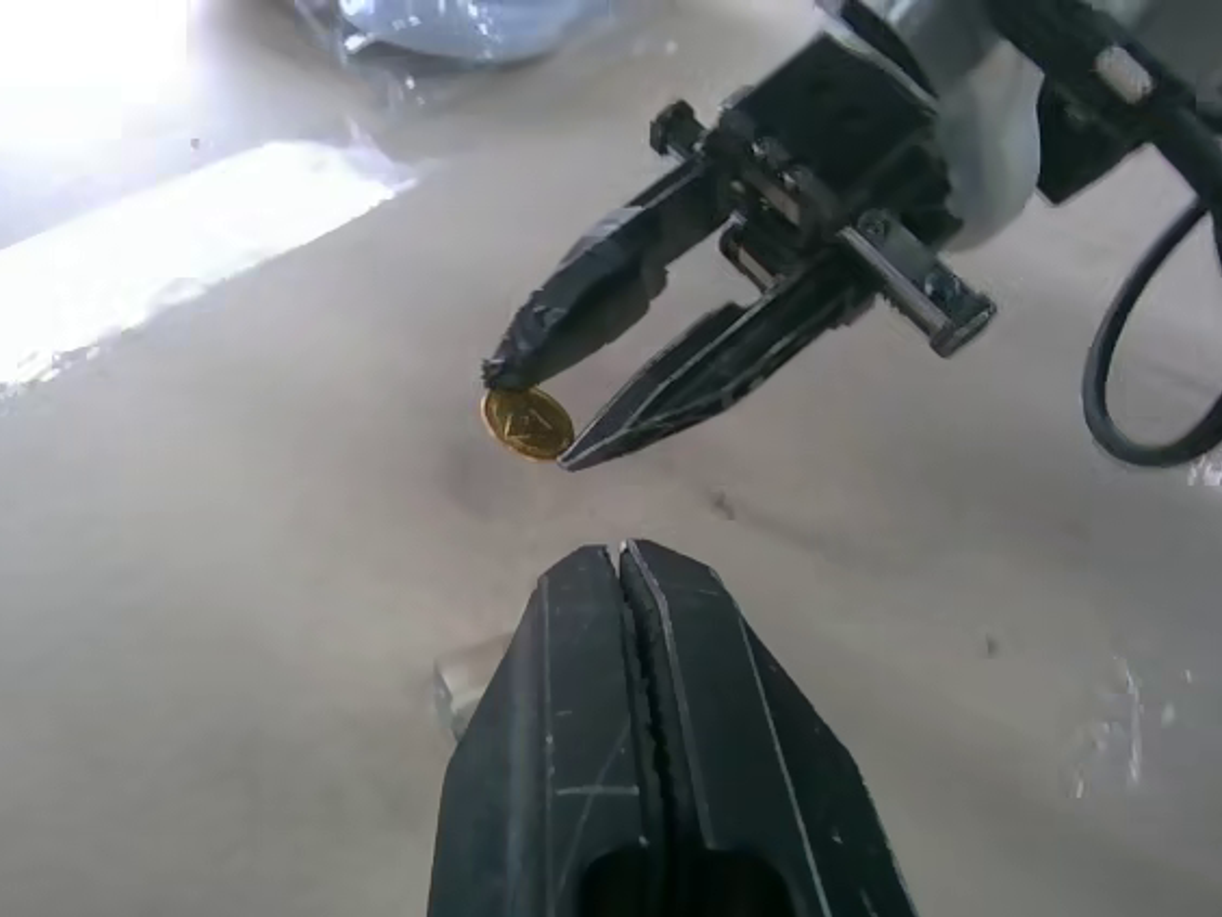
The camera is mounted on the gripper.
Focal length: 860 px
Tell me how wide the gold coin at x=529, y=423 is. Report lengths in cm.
2.2 cm
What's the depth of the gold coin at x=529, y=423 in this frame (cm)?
19.6 cm
